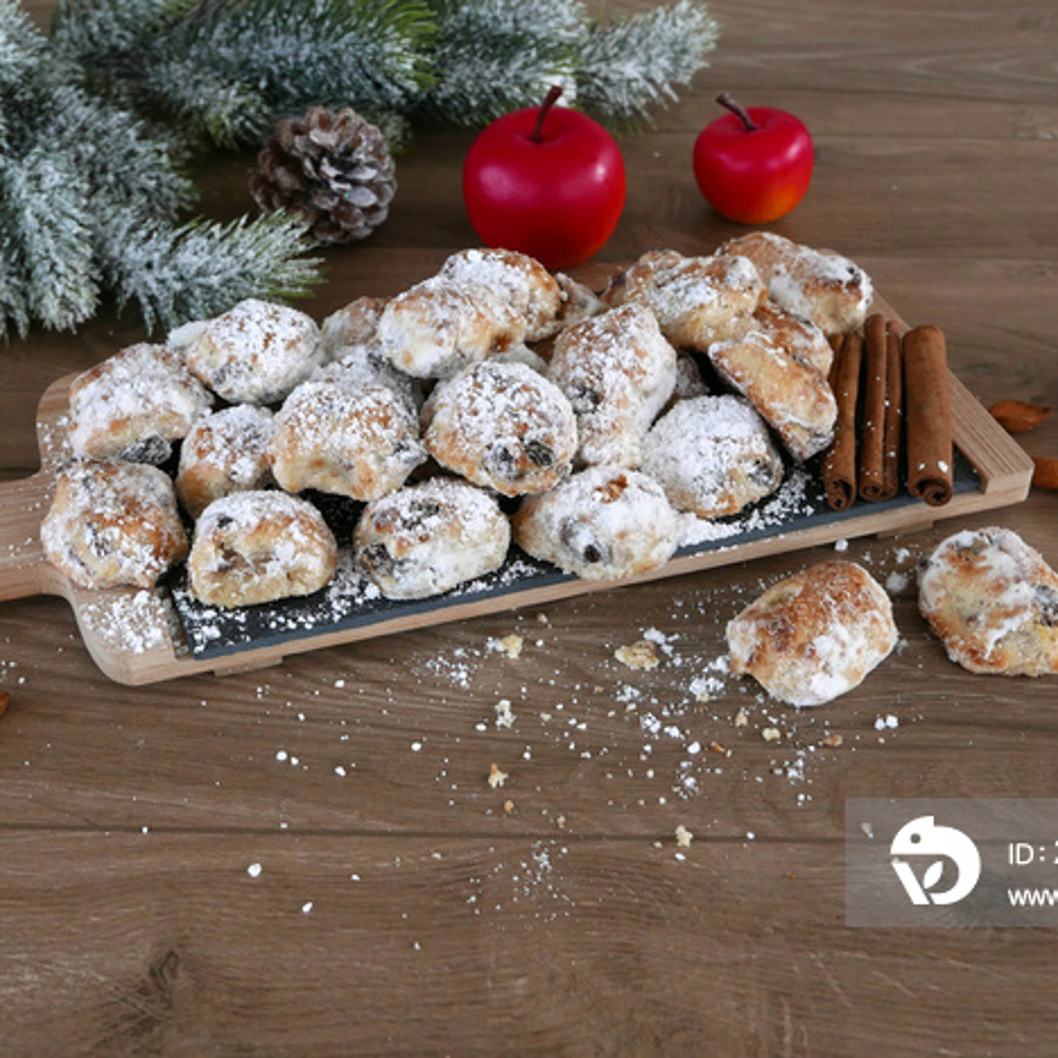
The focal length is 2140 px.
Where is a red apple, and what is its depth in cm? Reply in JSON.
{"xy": [545, 184], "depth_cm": 72.2}
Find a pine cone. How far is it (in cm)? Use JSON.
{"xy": [328, 175], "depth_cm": 74.2}
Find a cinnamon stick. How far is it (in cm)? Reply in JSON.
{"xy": [873, 408], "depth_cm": 64.0}
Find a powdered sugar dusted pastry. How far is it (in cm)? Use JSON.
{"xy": [814, 634], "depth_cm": 58.5}
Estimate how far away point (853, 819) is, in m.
0.570
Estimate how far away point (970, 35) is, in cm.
90.4
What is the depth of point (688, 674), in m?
0.604
